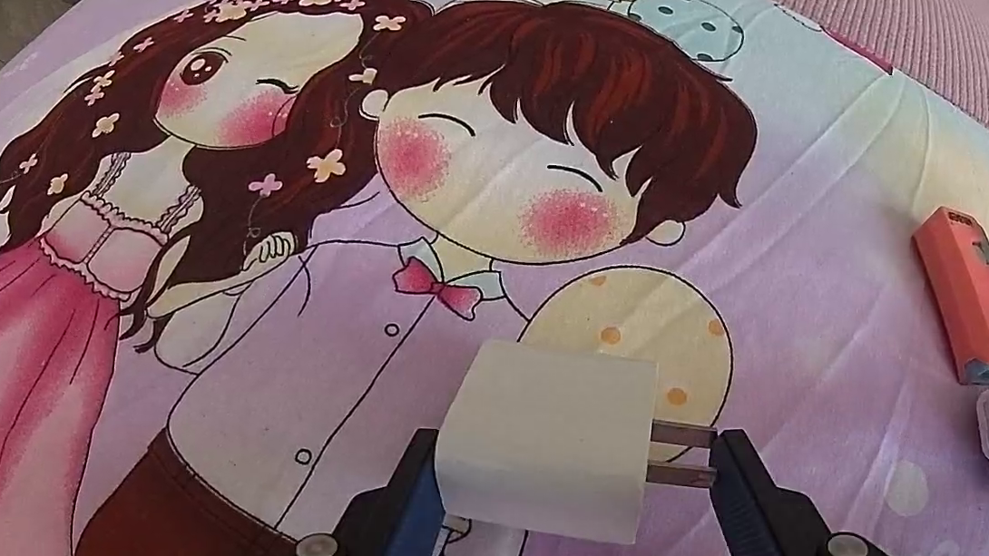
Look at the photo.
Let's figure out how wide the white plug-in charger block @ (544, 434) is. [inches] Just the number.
1.6

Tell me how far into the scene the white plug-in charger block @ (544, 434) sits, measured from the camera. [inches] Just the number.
4.3

